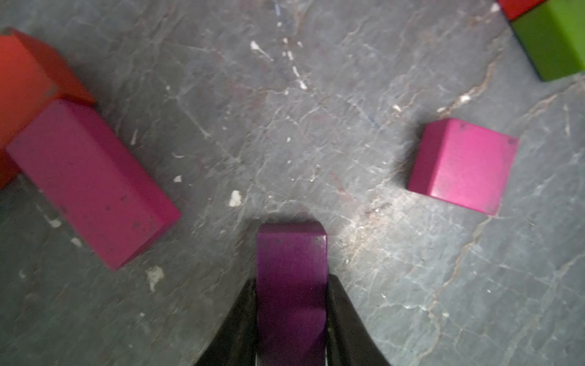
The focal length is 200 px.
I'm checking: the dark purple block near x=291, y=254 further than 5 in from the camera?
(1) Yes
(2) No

(2) No

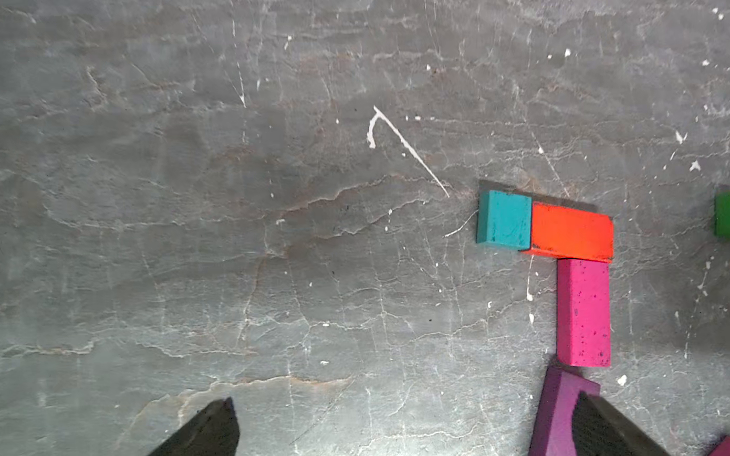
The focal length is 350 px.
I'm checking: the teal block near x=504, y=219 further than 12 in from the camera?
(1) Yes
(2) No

(2) No

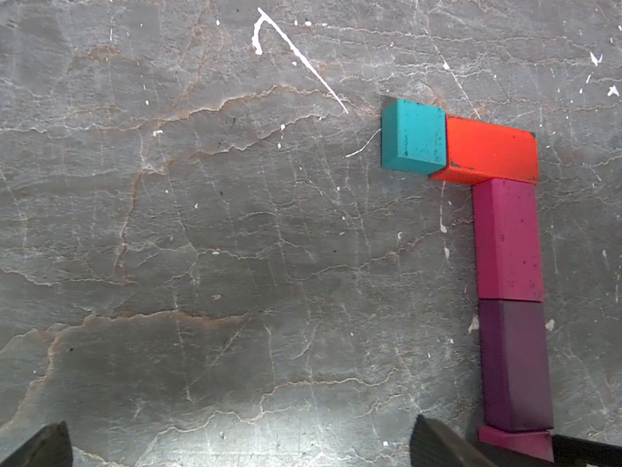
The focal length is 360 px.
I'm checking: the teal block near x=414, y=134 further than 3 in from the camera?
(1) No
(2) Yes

(2) Yes

